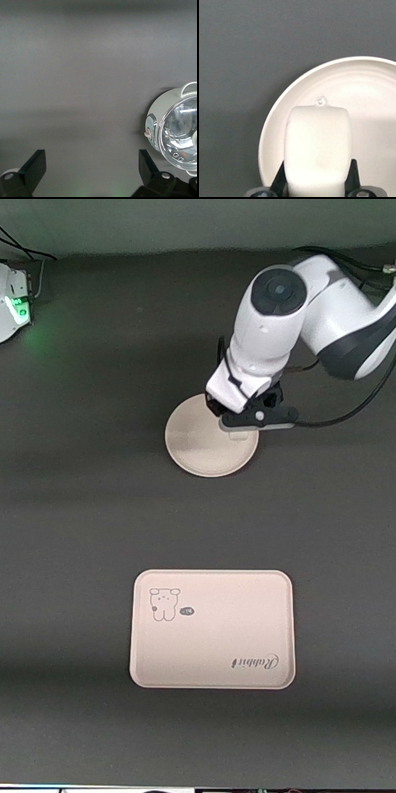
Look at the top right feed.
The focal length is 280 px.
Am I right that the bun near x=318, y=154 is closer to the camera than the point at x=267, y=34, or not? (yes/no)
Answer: Yes
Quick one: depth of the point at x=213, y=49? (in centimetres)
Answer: About 28.7 centimetres
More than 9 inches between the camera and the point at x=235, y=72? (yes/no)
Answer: Yes
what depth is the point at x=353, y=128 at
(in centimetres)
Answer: About 29.8 centimetres
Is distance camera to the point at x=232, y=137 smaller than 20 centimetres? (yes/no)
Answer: No
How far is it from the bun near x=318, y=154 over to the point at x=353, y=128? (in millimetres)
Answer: About 171 millimetres
